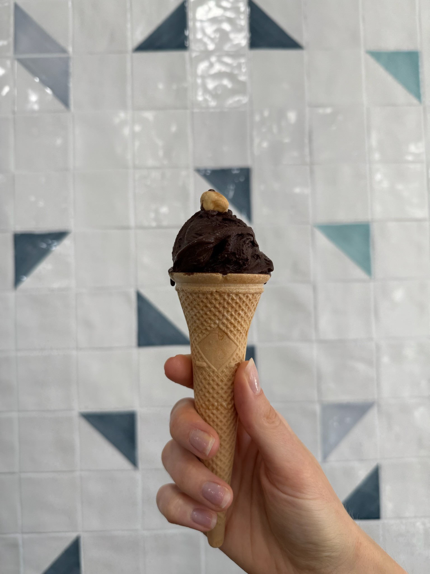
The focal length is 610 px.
Query: How far would I have to move to get from the white tile seen at (x=108, y=379) to point (x=70, y=198) in a straight line, in millimetres? No need to be exact. Number only.
Result: 315
Query: The white tile seen at (x=108, y=379) — depth, in millimetres? No need to be exact. Number only.
Result: 1046
Query: Can you tell how far point (x=70, y=198) is from the camera, in millimetres? No need to be exact. Number only.
Result: 1049
Query: Any idea how far the teal triangle tile seen at (x=351, y=242) is from point (x=339, y=320), in millimetres? No need to be exact. Number only.
Result: 136
Query: What is the distance between the camera and the teal triangle tile seen at (x=351, y=242), in millimetres? No need to be exact. Number only.
Result: 1055
Query: Quick one: depth of point (x=356, y=353), in millimetres? No need to be exact. Number only.
Result: 1053
